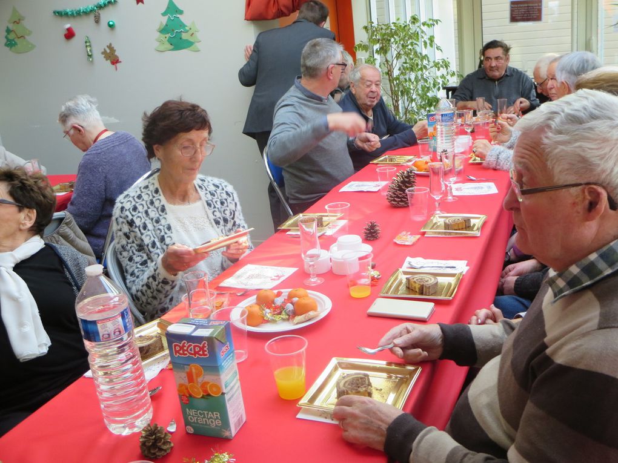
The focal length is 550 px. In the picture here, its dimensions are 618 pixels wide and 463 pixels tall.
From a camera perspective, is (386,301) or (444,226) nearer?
(386,301)

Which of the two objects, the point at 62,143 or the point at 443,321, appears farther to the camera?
the point at 62,143

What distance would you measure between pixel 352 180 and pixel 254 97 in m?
1.55

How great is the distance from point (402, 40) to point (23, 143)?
4165mm

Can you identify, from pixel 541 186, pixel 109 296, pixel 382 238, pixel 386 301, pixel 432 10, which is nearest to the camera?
pixel 541 186

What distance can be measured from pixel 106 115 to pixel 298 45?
2216 mm

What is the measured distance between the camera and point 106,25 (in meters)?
5.06

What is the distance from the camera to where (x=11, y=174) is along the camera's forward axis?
2002 millimetres

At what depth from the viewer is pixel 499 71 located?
5.71 metres

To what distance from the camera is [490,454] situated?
109 centimetres

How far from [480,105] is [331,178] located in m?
1.75

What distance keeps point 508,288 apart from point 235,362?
5.57 ft

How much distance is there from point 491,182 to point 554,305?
2027mm

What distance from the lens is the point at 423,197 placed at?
2.42 metres

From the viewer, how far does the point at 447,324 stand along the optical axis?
1.46 m

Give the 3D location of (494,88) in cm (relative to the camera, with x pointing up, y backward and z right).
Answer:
(153, -581, 197)

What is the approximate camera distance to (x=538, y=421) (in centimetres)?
91

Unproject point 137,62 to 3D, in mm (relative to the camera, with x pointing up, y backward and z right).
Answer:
(1579, -5109, -1599)

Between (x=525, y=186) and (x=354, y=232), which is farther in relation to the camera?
(x=354, y=232)

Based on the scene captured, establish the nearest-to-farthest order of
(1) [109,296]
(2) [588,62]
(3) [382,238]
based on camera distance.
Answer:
(1) [109,296]
(3) [382,238]
(2) [588,62]

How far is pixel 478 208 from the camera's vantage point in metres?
2.56

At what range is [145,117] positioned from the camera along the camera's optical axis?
236cm

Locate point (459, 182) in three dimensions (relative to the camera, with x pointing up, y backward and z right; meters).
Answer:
(0.28, -3.07, 0.85)
